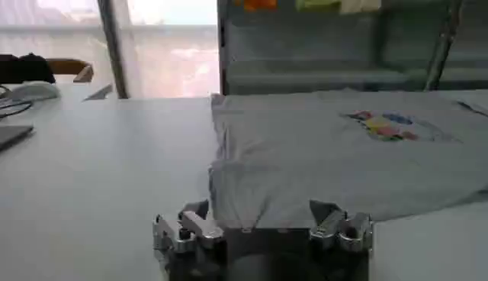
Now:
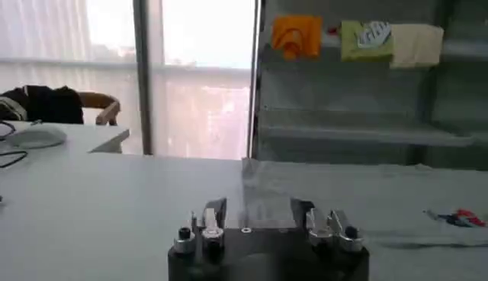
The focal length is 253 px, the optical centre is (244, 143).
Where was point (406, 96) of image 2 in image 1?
[360, 42]
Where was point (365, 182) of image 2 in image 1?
[303, 103]
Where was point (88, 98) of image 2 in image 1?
[57, 64]
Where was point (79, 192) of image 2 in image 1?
[88, 123]
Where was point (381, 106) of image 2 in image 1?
[339, 53]
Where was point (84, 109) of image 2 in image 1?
[55, 76]
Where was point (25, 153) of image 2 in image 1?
[30, 103]
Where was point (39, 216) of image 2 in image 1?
[65, 136]
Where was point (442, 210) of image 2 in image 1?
[350, 113]
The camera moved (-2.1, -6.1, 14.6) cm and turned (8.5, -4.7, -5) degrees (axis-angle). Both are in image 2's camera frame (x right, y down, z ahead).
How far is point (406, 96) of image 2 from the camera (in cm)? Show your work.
In image 1: (360, 42)
Lens distortion: small
With the camera's turn undone = (360, 42) rotated by (-8.5, 4.7, 5) degrees = (387, 91)
Parallax in x = 387 - 406 = -19 px
Pixels from centre = 387 - 244 = 143 px
Depth = (focal length * move right - pixels from centre * move ahead) / parallax = (253 * (-2.1) - 143 * 14.6) / (-19) = (-531.3 - 2087.8) / (-19) = -2619.1 / (-19) = 137.8 cm
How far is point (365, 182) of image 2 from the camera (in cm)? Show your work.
In image 1: (303, 103)
Lens distortion: small
With the camera's turn undone = (303, 103) rotated by (-8.5, 4.7, 5) degrees = (326, 147)
Parallax in x = 326 - 365 = -39 px
Pixels from centre = 326 - 244 = 82 px
Depth = (focal length * move right - pixels from centre * move ahead) / parallax = (253 * (-2.1) - 82 * 14.6) / (-39) = (-531.3 - 1197.2) / (-39) = -1728.5 / (-39) = 44.3 cm
